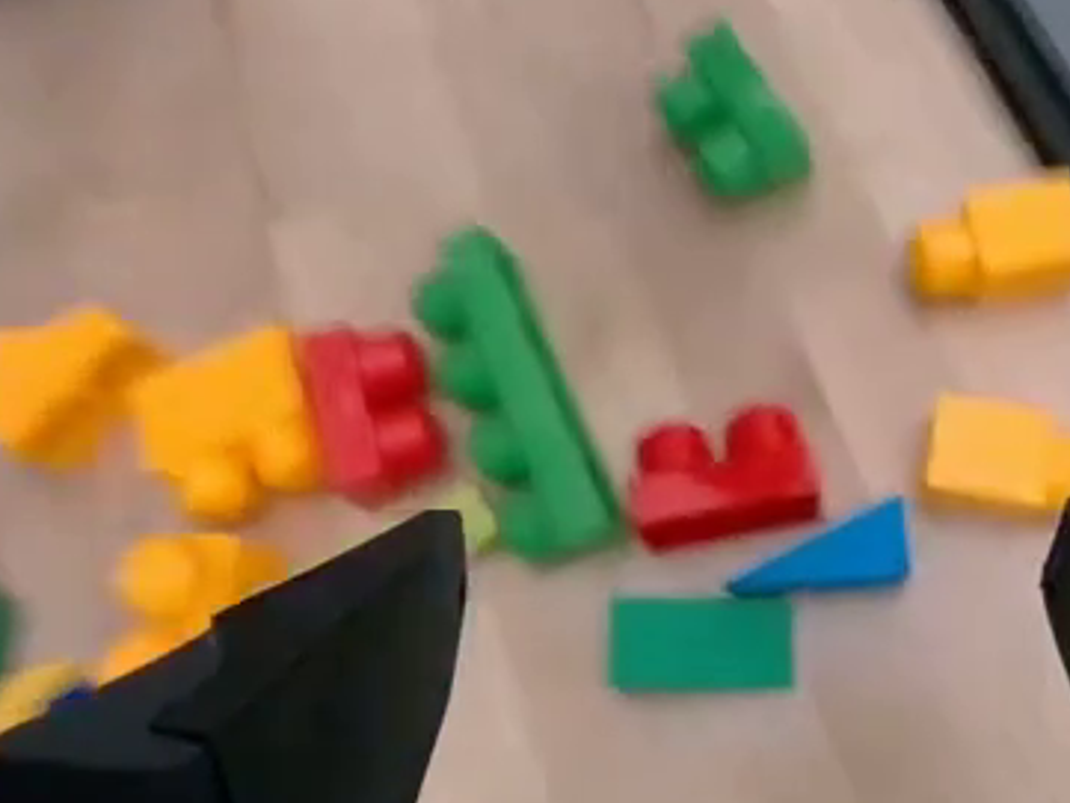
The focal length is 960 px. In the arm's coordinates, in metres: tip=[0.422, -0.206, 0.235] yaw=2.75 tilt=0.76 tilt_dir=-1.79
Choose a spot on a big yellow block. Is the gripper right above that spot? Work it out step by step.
Big yellow block: at (1012, 466)
Spot straight below the gripper: (811, 699)
Offset right in the picture ≈ 0.069 m
Offset up in the picture ≈ 0.069 m
Picture right, in the arm's axes = (cos(yaw), sin(yaw)) = (cos(2.75), sin(2.75)) = (-0.924, 0.382)
Picture up, in the arm's axes = (-sin(yaw), cos(yaw)) = (-0.382, -0.924)
Move = offset right * picture right + offset up * picture up = 0.069 * (-0.924, 0.382) + 0.069 * (-0.382, -0.924) = (-0.090, -0.037) m
Target = tip + move = (0.422, -0.206) + (-0.090, -0.037) = (0.332, -0.243) m
Distance to move = sqrt((-0.090)^2 + (-0.037)^2) = 0.097 m
Lined up (within 0.02 m)? 0.097 >= 0.02, so no
